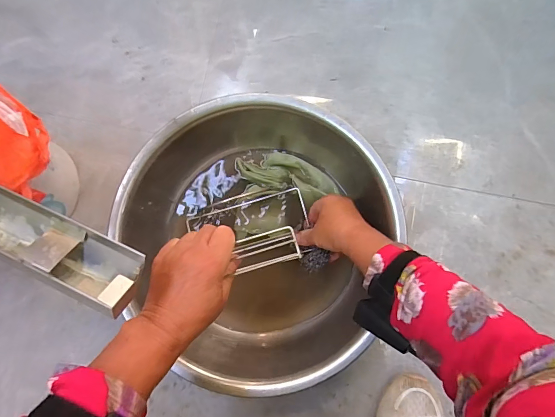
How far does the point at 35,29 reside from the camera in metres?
0.619

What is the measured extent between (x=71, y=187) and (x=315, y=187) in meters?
0.405

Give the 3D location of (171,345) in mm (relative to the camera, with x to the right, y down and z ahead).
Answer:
(-91, 118, 300)

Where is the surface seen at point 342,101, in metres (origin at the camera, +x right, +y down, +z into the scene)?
(0.109, -0.178, 0.578)

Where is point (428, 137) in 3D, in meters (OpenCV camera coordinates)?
(0.242, -0.114, 0.558)

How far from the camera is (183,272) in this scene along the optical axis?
1.056ft

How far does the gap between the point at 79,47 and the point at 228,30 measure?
0.267 metres

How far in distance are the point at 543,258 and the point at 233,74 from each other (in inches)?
22.33

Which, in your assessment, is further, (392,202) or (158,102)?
(158,102)

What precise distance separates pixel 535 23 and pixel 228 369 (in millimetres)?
714

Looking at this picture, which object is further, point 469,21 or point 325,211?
point 469,21

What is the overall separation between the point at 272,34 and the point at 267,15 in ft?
0.124

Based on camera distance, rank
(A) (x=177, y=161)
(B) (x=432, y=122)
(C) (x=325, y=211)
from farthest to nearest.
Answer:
(B) (x=432, y=122) > (A) (x=177, y=161) > (C) (x=325, y=211)

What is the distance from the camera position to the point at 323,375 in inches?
16.92

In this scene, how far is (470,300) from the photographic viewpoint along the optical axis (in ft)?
0.949

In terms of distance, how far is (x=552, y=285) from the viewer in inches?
20.52

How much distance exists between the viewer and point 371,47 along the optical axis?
0.582 m

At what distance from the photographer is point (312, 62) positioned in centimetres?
58.5

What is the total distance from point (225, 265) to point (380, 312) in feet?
0.603

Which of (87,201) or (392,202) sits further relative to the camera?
(87,201)

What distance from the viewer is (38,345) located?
1.883ft

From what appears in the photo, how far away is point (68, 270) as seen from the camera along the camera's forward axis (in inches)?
11.69

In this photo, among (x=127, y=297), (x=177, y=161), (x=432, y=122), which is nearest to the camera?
(x=127, y=297)
